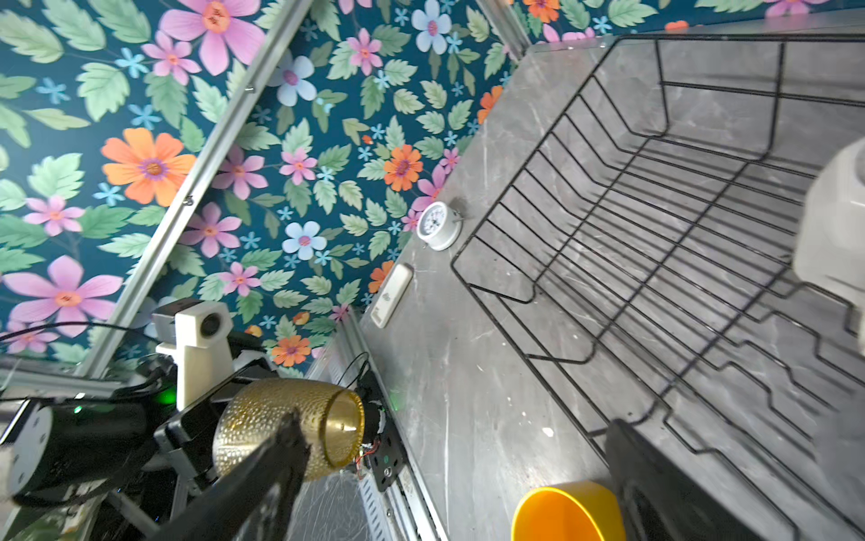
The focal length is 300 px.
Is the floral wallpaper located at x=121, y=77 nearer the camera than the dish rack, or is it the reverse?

The dish rack.

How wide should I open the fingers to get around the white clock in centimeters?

9.3 cm.

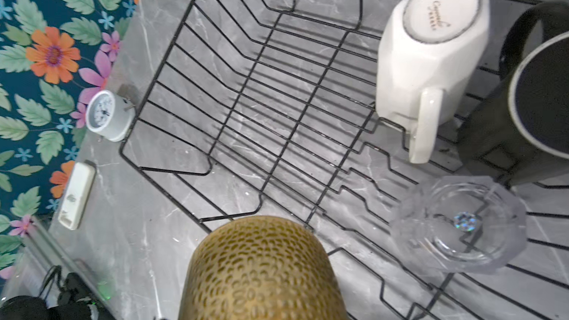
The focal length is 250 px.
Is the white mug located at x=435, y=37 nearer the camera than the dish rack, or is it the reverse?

The white mug.

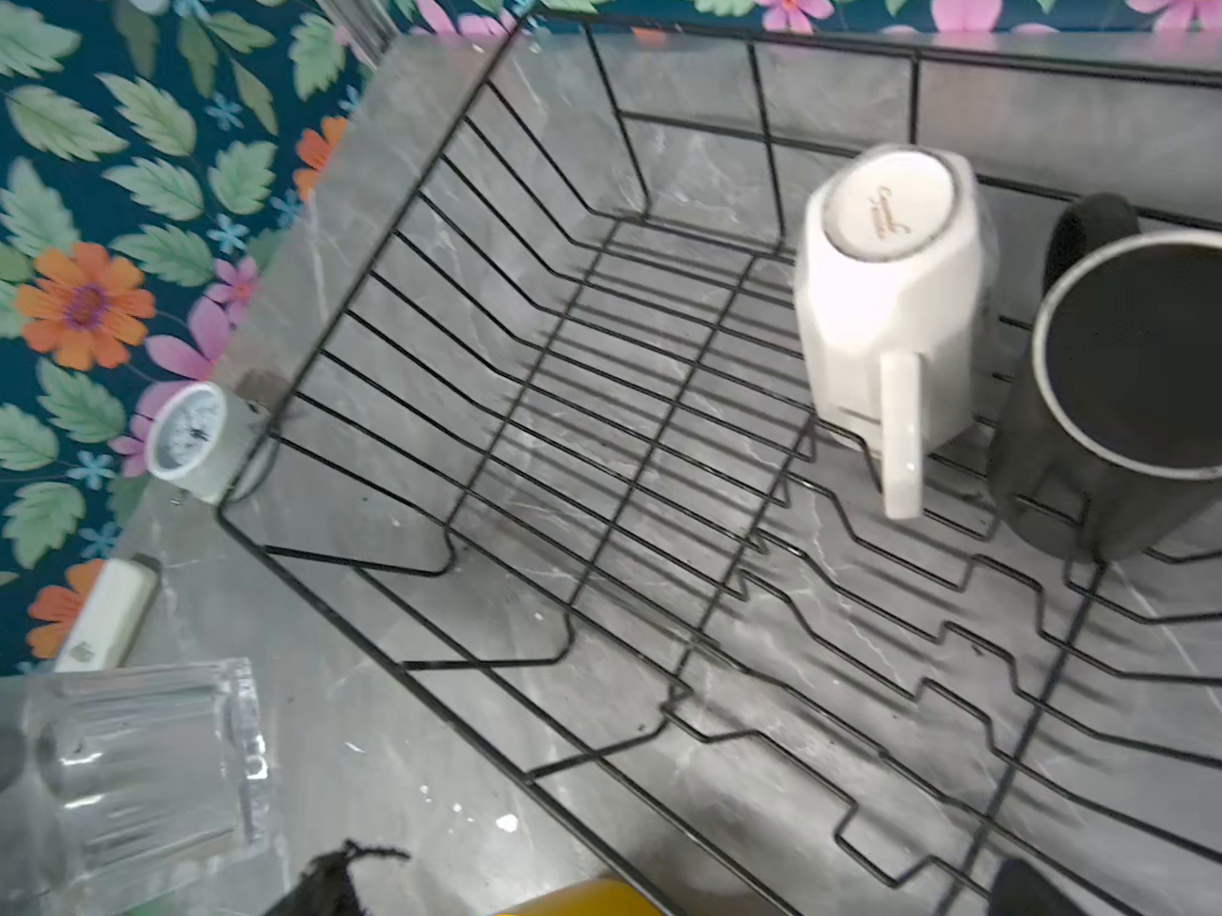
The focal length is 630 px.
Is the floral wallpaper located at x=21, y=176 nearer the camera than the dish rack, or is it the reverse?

The dish rack.

